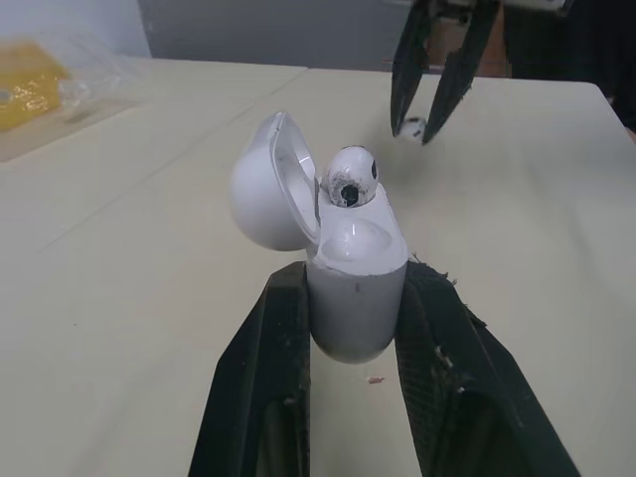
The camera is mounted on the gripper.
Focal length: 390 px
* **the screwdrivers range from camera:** not in frame
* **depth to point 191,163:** 34 cm
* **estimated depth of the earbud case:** 7 cm
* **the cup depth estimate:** cup not visible
